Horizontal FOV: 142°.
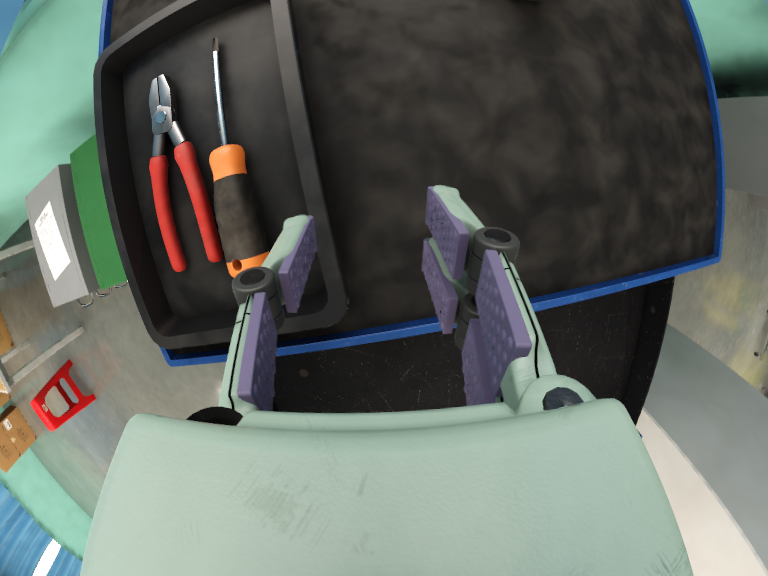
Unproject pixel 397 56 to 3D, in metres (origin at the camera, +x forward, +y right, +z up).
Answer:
(0.188, 0.010, 0.174)

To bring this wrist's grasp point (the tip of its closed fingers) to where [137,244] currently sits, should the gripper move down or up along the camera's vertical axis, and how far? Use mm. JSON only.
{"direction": "up", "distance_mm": 23}

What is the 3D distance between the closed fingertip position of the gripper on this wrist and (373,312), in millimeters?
133

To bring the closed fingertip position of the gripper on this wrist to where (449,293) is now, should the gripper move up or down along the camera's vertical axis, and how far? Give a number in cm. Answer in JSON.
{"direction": "down", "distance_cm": 1.8}

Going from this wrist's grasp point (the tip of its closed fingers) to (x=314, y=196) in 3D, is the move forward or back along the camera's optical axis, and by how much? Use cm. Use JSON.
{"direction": "forward", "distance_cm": 6.7}

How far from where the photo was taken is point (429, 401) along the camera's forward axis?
424mm

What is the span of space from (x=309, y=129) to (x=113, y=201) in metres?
0.188

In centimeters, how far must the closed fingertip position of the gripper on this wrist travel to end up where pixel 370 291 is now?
12.3

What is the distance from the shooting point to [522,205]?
227 millimetres

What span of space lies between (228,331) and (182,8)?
0.278m

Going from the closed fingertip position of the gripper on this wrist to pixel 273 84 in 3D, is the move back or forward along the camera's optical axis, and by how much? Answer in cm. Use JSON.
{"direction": "forward", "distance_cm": 6.1}

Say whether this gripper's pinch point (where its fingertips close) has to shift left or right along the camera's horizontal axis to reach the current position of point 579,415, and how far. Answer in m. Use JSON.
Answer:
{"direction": "right", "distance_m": 0.035}

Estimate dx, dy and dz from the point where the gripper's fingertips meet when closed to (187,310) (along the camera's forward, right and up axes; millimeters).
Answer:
(122, -179, -38)

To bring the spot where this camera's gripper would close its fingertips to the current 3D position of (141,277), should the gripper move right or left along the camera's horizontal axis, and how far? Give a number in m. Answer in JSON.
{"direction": "left", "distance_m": 0.212}

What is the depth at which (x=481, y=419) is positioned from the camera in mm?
43

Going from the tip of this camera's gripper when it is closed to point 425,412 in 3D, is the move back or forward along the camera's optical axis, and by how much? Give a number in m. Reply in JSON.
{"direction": "back", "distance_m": 0.084}

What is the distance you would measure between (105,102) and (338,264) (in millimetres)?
269

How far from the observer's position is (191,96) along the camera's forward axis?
7.39 inches

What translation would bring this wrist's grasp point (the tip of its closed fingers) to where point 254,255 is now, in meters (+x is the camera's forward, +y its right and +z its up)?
(0.077, -0.086, 0.007)

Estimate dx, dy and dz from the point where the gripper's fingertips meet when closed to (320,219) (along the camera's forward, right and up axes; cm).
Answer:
(7.2, -3.7, 2.9)
